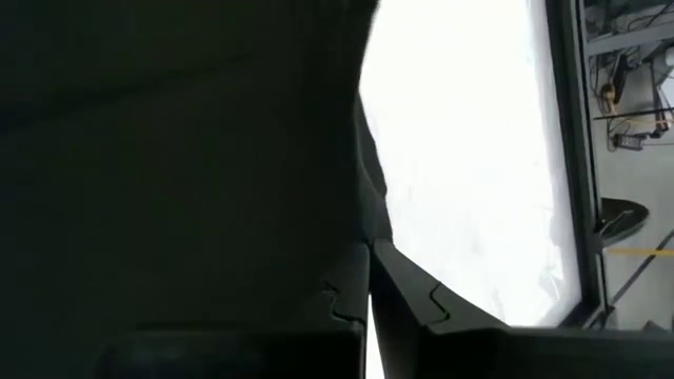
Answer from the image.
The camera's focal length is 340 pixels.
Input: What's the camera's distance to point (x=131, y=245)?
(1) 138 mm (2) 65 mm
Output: (1)
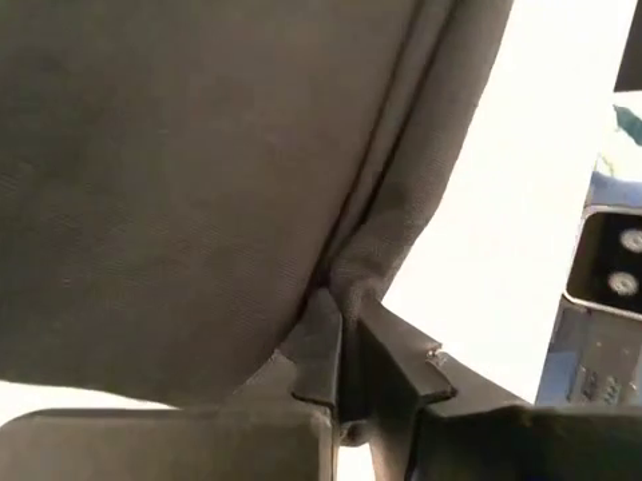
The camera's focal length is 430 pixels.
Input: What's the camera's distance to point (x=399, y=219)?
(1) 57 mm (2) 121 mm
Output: (2)
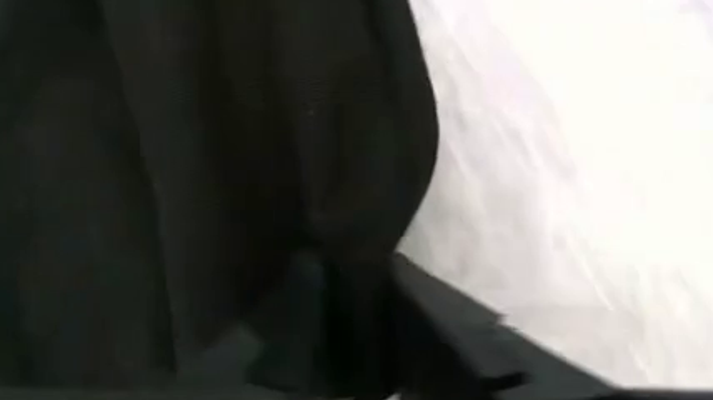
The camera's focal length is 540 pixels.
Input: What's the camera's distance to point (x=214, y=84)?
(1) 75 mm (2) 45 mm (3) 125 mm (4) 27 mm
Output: (3)
